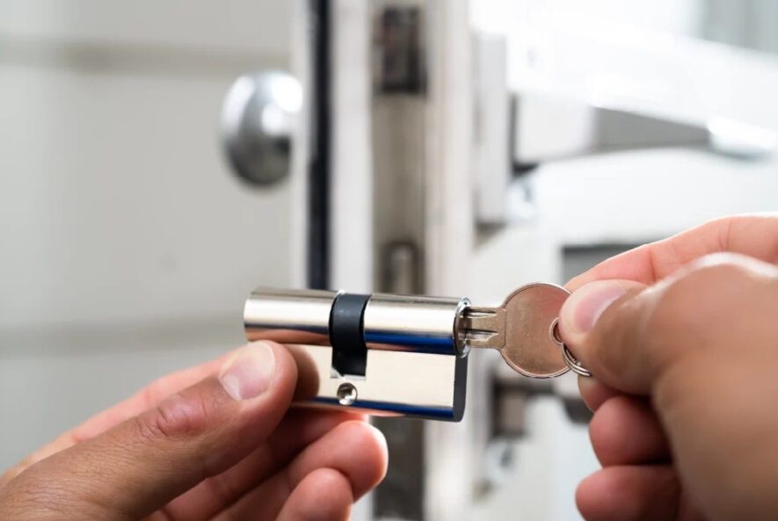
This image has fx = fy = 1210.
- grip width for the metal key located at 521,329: 2.5 cm
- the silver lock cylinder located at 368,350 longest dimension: 7.0 cm
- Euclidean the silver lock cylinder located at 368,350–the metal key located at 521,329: 4.9 cm
